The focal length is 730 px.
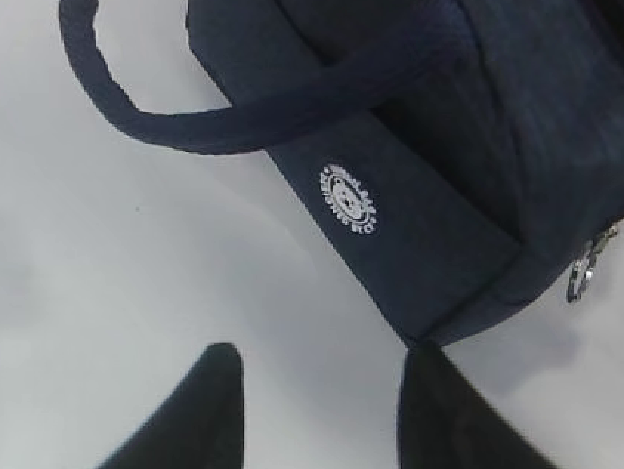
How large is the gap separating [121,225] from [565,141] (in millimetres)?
221

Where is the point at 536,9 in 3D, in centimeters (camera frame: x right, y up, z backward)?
(4.8, 4.8, -15.5)

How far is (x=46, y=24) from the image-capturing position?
0.36 m

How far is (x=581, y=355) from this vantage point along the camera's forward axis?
1.041 feet

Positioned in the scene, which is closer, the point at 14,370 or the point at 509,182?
the point at 509,182

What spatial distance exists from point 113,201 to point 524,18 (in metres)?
0.22

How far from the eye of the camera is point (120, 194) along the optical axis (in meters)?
0.33

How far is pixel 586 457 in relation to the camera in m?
0.30

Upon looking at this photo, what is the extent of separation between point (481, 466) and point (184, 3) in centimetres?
33.2

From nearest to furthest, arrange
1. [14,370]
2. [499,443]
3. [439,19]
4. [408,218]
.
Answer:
1. [499,443]
2. [439,19]
3. [408,218]
4. [14,370]

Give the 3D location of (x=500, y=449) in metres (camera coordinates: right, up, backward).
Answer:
(0.022, -0.025, -0.086)

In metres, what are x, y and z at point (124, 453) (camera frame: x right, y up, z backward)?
(-0.021, -0.025, -0.085)

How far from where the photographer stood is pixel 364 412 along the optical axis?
11.90 inches

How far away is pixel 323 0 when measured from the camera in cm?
20.3

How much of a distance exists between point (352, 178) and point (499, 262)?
0.198 ft

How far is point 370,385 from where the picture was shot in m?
0.31

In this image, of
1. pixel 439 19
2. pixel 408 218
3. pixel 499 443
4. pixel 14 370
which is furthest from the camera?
pixel 14 370

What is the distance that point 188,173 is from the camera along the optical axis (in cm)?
33.5

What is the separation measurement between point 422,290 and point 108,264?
0.15m

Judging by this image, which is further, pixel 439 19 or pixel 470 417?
pixel 439 19

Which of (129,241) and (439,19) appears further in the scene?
(129,241)

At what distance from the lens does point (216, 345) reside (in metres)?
0.30

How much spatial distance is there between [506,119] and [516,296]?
71 millimetres
